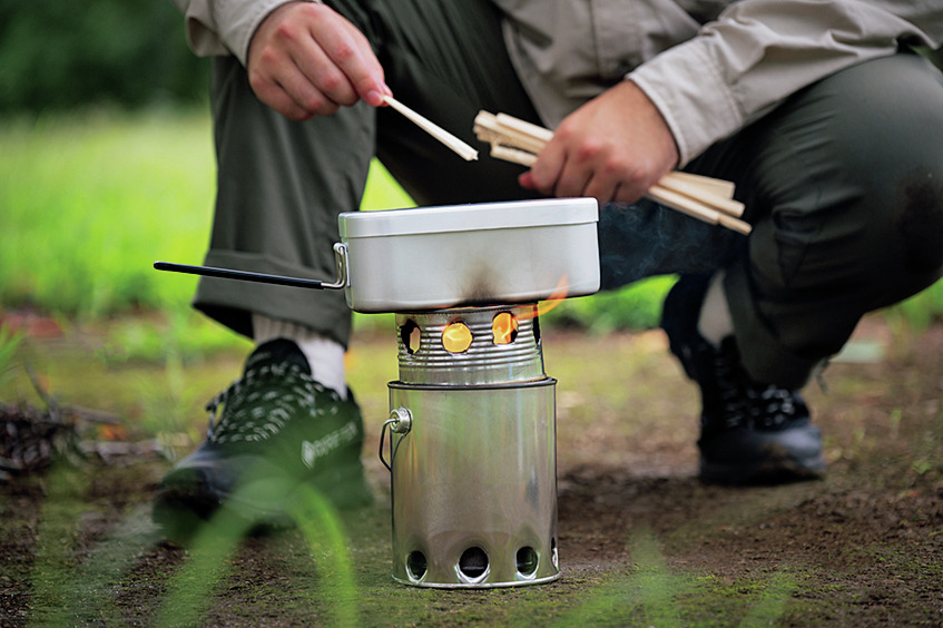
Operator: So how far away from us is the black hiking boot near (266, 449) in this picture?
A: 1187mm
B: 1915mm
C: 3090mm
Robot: A
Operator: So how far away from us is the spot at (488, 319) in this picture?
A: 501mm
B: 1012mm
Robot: B
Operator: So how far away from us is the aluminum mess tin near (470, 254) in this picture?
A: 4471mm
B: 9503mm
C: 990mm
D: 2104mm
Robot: C
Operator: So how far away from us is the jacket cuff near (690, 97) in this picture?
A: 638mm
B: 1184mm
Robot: B
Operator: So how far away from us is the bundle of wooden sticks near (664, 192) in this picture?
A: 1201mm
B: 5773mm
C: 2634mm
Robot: A
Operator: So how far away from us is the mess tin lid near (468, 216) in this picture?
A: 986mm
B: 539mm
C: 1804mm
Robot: A
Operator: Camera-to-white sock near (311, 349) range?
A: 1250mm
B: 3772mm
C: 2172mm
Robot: A
